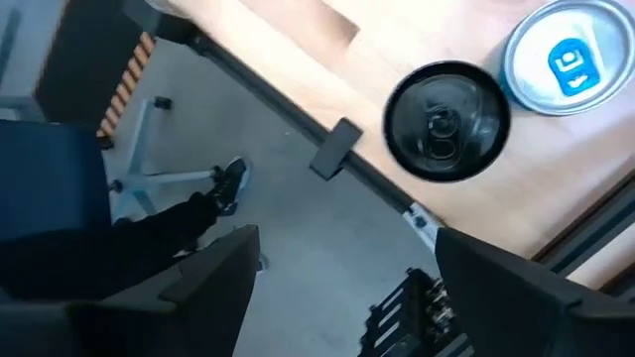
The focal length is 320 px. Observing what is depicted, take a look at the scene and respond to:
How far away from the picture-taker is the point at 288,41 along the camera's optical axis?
0.32m

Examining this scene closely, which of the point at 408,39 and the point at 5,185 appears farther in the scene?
the point at 5,185

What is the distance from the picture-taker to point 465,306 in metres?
0.09

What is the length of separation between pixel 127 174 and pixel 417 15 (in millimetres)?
1291

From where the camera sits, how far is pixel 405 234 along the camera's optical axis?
44.11 inches

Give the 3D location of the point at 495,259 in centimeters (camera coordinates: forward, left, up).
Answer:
(7.8, -4.4, -2.0)

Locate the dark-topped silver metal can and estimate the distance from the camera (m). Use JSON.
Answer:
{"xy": [447, 121], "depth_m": 0.145}

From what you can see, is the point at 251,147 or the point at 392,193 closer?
the point at 392,193

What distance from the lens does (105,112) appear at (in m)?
1.46

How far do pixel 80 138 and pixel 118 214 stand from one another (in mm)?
481

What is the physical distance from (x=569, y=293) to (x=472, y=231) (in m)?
0.25

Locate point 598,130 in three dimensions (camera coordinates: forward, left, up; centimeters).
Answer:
(25.4, -22.4, 3.9)

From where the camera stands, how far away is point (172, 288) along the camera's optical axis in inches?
2.46

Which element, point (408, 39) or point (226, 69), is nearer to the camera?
point (408, 39)

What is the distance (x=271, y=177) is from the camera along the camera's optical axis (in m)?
1.25

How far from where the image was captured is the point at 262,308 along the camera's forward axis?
4.484 feet

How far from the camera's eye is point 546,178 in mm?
271

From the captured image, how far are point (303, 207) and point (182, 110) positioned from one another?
2.135ft
